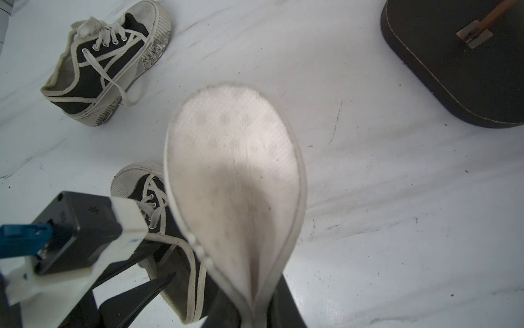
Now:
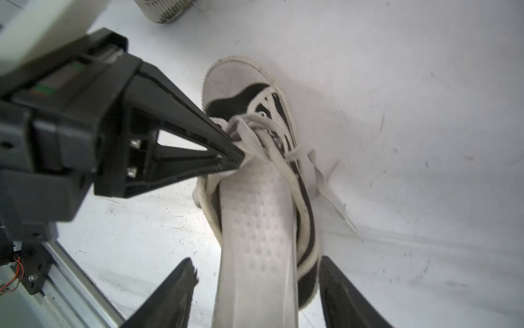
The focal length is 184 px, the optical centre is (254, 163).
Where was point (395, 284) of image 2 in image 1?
[303, 243]
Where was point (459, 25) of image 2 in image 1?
[280, 70]
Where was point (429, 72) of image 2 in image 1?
[275, 101]
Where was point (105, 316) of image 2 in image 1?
out of view
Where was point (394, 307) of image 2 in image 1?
[308, 258]
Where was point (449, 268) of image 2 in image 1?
[327, 216]
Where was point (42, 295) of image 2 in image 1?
out of view
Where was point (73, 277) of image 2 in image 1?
out of view
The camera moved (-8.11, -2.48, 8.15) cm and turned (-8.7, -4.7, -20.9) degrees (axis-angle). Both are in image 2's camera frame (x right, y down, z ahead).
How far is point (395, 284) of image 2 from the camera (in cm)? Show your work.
In image 1: (303, 243)
Lens distortion: small, but non-square pixels can throw off triangulation
Depth by eye ~ 17.4 cm
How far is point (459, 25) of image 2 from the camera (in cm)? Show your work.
In image 1: (280, 70)
Lens distortion: small, but non-square pixels can throw off triangulation
Depth by eye ~ 17.7 cm
